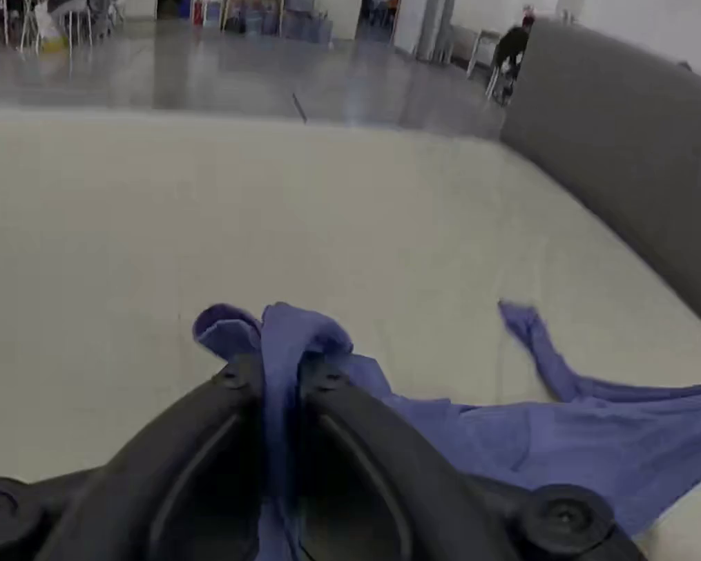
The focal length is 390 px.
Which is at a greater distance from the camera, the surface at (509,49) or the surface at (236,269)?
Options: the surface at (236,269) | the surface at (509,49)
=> the surface at (509,49)
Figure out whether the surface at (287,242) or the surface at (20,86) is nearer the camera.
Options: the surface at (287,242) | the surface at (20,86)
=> the surface at (287,242)
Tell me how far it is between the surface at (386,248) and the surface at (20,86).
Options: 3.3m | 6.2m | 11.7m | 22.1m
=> 3.3m
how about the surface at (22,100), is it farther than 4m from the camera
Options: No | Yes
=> No
